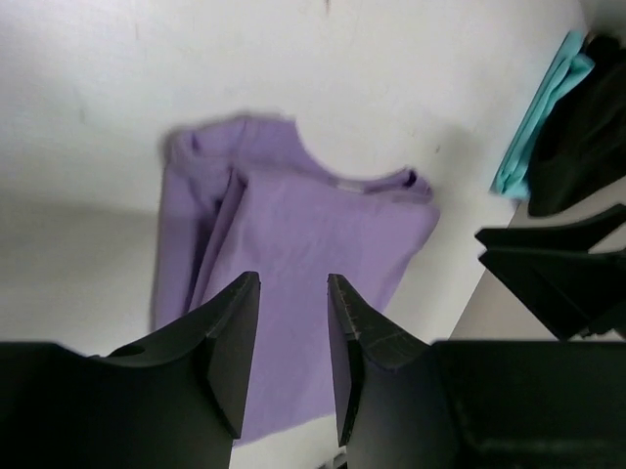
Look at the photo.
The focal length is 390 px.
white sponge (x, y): White sponge not visible
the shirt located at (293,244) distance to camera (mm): 254
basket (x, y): Not in this picture
